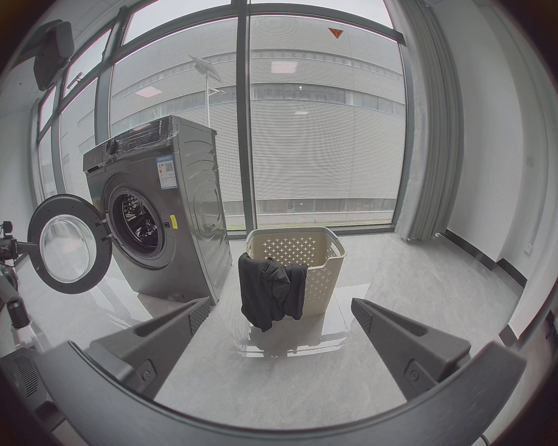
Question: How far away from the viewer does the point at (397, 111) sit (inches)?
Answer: 38.3

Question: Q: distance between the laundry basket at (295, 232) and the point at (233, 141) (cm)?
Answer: 81.8

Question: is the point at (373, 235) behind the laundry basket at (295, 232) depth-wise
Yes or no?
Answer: Yes.

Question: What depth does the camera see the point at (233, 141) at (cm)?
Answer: 102.6

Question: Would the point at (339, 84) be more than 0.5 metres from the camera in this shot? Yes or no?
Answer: Yes.

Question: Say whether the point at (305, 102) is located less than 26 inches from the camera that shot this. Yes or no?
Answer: No.

